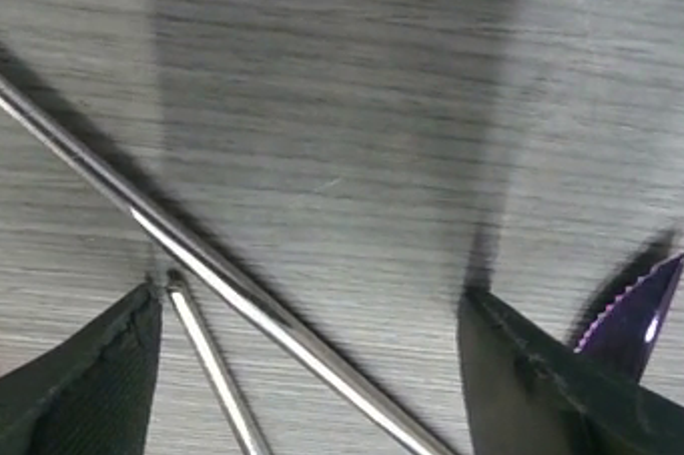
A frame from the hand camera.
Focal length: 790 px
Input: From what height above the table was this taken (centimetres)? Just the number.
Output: 9.0
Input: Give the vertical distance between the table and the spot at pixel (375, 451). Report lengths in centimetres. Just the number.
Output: 0.0
